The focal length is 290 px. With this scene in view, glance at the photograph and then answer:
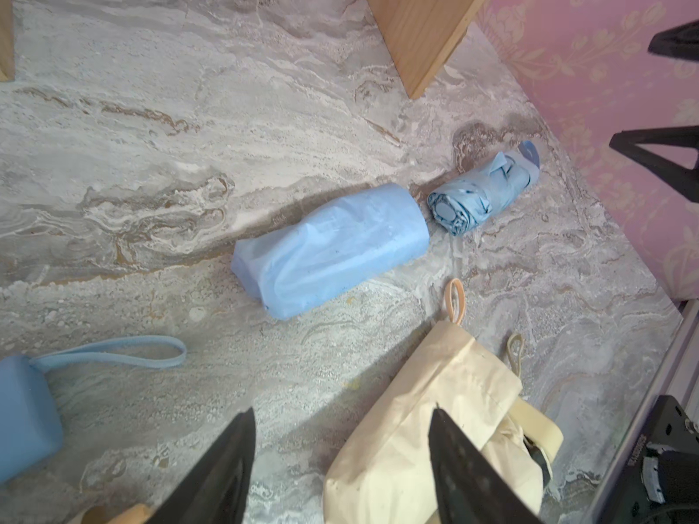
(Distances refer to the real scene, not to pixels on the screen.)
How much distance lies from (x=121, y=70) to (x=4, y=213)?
140mm

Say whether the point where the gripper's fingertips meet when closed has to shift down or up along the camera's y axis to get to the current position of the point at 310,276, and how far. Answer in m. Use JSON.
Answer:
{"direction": "up", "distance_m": 0.040}

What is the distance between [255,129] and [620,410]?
1.572 ft

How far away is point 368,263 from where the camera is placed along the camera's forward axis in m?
0.230

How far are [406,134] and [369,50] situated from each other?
4.86 inches

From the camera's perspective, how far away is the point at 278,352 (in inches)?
8.71

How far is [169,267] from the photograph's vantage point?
8.32 inches

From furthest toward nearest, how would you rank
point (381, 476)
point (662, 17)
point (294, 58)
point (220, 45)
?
1. point (662, 17)
2. point (294, 58)
3. point (220, 45)
4. point (381, 476)

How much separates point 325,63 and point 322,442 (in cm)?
36.1

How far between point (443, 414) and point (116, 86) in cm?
32.4

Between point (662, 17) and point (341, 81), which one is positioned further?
point (662, 17)

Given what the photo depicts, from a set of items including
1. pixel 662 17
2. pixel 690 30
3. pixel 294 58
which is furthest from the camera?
pixel 662 17

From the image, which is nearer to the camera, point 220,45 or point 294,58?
point 220,45

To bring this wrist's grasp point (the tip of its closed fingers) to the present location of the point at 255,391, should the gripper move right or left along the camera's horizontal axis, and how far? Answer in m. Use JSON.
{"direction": "left", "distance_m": 0.064}

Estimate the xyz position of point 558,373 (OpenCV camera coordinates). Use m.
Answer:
(0.222, 0.111, 0.320)

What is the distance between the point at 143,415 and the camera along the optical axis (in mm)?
180

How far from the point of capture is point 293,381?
0.219 m

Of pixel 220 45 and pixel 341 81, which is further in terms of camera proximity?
pixel 341 81

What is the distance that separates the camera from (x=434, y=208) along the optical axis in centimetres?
31.0

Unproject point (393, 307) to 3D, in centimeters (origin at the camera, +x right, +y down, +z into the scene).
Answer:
(3.9, 3.9, 27.1)

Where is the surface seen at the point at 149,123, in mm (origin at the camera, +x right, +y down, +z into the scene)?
(-167, -108, 239)

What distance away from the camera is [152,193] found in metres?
0.223

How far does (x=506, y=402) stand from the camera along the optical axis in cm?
22.5

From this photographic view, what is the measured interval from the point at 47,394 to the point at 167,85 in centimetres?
23.8

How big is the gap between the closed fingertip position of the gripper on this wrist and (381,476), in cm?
10.6

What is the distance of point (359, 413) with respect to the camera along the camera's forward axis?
0.754ft

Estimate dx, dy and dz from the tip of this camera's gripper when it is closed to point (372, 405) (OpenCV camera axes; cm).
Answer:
(2.0, 5.8, 14.0)
